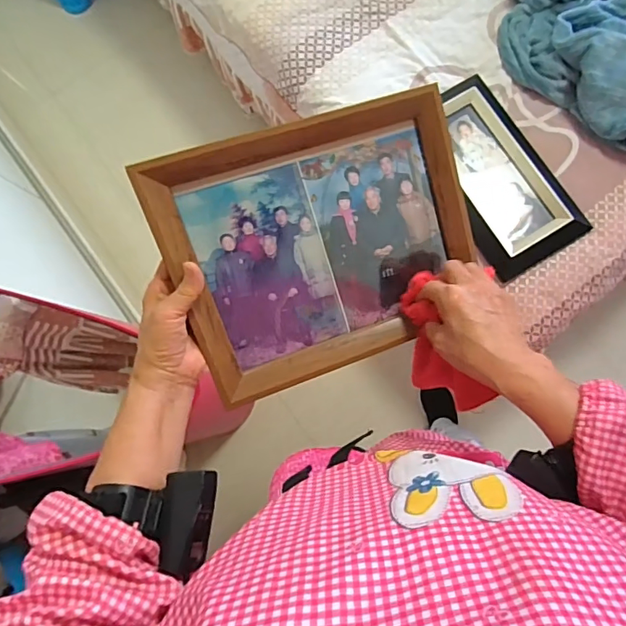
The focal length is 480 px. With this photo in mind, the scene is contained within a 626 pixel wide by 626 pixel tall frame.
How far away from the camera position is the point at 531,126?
0.91m

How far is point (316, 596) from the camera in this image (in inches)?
9.25

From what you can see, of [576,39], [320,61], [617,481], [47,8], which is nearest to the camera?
[617,481]

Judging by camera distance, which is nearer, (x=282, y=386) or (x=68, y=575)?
(x=68, y=575)

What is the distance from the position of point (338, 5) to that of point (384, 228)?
2.673 feet

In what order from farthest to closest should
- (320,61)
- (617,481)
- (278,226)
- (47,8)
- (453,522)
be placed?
1. (47,8)
2. (320,61)
3. (278,226)
4. (617,481)
5. (453,522)

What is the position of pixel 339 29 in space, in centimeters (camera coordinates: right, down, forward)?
(6.4, -61.7, 102.3)

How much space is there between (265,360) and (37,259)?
41.04 inches

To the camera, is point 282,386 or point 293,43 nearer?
point 282,386

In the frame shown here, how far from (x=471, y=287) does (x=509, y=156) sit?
24.59 inches

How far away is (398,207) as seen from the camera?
0.47 meters

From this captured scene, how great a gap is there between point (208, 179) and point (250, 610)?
0.33 metres

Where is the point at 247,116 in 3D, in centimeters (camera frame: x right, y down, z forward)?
(-18.7, -61.3, 151.2)

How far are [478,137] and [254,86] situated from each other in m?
0.65

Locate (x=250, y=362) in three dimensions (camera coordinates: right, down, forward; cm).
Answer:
(-5.5, 4.6, 48.9)

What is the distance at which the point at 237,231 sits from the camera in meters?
0.46

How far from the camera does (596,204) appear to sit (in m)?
0.86

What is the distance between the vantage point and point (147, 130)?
5.496 feet

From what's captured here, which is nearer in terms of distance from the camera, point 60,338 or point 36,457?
point 36,457

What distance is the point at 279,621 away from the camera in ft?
0.74

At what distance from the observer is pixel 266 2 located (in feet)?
3.50

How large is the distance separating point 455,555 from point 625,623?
0.252 ft

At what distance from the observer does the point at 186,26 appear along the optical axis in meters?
1.45
